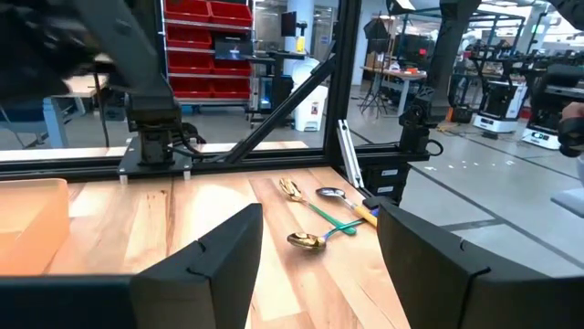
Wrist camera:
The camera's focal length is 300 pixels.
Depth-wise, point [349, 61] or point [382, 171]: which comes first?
Should be point [349, 61].
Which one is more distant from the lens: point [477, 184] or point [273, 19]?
Point [273, 19] is further.
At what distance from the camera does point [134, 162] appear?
I'd estimate 0.54 metres.
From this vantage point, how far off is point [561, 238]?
Point [561, 238] sits about 1.83 metres away.
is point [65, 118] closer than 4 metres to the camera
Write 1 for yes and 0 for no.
1
